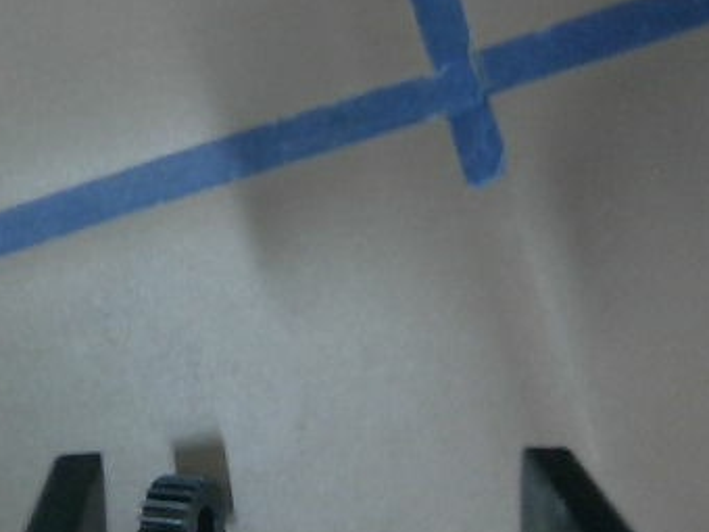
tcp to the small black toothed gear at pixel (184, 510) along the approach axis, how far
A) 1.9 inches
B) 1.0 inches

A

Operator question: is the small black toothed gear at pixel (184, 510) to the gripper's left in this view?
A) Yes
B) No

A

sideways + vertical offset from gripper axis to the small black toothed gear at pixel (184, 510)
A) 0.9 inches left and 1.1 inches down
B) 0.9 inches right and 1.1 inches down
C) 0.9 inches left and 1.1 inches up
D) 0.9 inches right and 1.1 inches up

A

